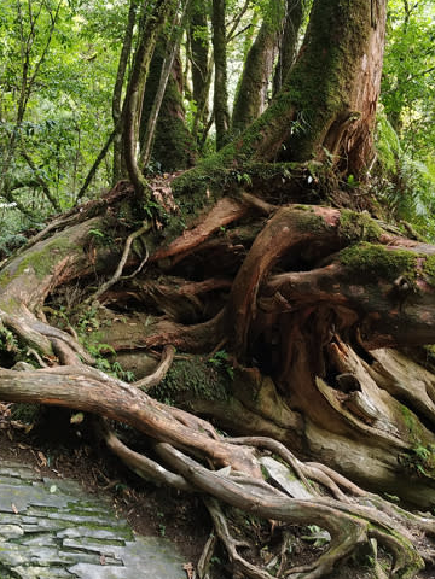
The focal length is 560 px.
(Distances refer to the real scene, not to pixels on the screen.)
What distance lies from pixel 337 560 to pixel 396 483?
2.42 metres

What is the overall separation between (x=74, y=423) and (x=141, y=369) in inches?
38.4

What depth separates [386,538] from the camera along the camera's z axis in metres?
3.77

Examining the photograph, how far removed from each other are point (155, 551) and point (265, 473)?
0.95 meters

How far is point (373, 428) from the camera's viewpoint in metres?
5.76

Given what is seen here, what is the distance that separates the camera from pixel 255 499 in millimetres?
3796

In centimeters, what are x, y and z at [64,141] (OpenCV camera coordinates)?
(-265, -259, 968)

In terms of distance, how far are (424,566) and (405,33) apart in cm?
903

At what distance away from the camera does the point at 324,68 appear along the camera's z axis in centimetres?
574

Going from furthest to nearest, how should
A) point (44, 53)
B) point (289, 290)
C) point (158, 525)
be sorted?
point (44, 53)
point (289, 290)
point (158, 525)

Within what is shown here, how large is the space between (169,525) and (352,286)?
7.29 ft

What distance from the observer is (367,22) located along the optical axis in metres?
5.71

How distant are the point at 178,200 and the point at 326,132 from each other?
174cm

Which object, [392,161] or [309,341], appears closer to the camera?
[309,341]

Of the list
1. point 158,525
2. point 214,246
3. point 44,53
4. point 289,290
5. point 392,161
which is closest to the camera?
point 158,525

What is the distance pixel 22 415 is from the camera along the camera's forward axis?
429 centimetres

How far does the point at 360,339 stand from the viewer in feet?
17.9

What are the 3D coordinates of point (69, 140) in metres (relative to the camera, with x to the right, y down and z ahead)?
(-2.54, -2.58, 9.57)

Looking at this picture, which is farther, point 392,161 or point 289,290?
point 392,161

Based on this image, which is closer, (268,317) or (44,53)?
(268,317)

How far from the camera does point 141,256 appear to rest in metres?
5.67

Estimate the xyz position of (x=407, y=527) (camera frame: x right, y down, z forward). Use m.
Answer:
(1.42, 1.75, 4.36)

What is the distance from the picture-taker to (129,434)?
4.48 metres
